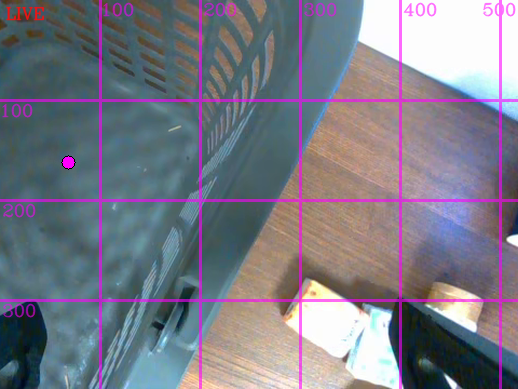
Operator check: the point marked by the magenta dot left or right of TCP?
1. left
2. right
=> 1
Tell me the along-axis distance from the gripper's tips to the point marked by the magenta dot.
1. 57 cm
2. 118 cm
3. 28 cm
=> 3
